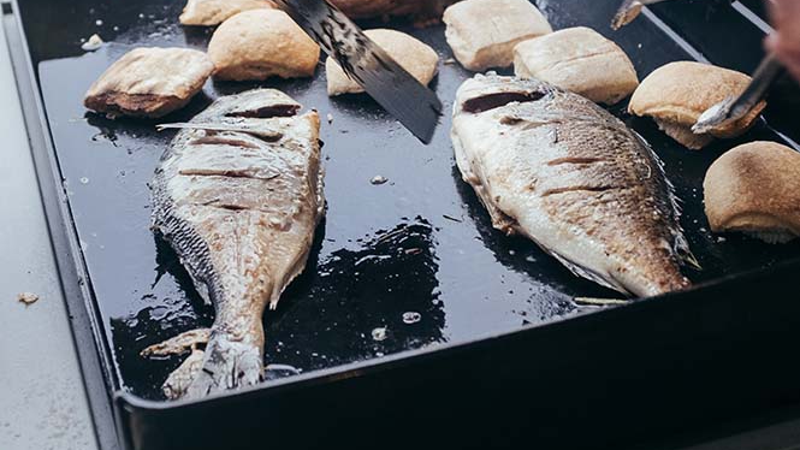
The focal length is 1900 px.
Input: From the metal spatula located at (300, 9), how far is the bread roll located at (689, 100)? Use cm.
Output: 24.1 centimetres
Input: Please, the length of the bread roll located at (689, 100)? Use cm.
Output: 7.9 centimetres
